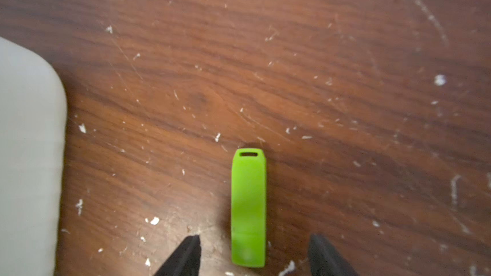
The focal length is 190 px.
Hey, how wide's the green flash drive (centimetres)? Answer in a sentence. The width of the green flash drive is 1.9 centimeters.
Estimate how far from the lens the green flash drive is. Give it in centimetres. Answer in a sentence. From the viewpoint of this photo, the green flash drive is 10.4 centimeters away.
